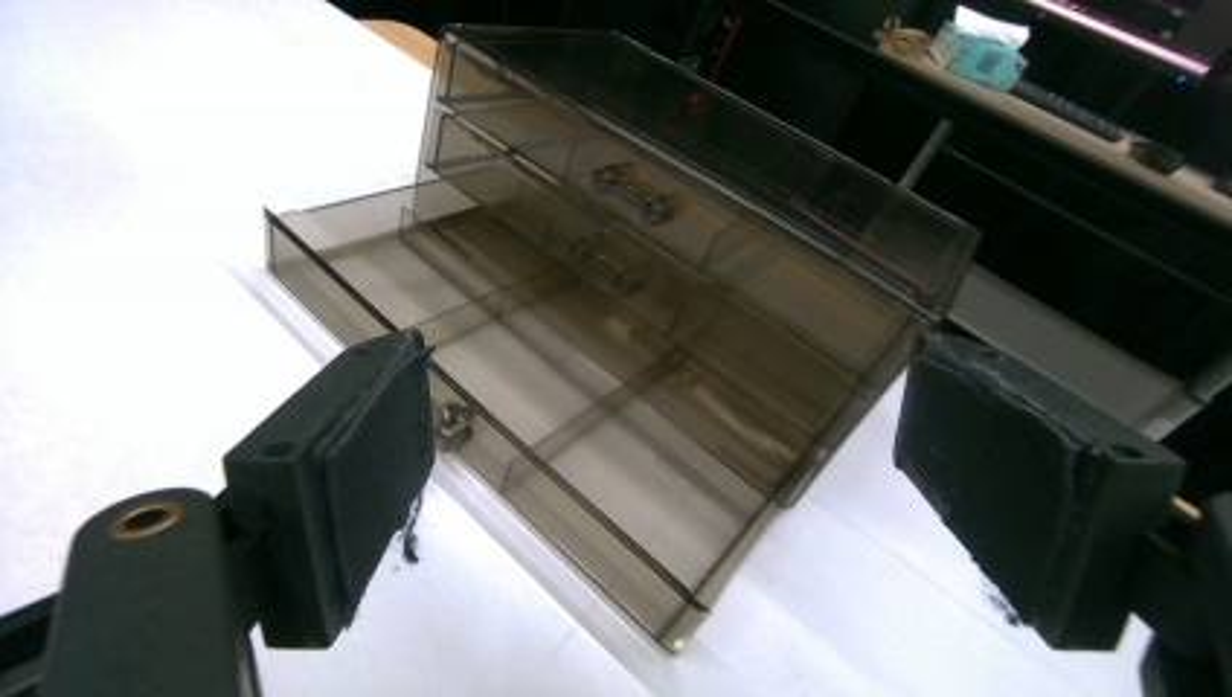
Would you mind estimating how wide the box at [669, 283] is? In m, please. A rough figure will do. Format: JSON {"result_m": 0.23}
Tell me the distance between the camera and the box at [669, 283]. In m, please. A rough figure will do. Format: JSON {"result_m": 0.25}
